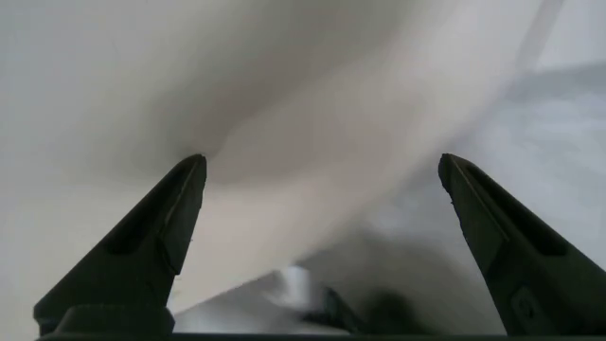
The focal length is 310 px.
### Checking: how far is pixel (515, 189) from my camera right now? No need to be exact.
543 millimeters.

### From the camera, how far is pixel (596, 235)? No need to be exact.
483 millimeters.

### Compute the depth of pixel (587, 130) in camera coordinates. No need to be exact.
495 millimeters.

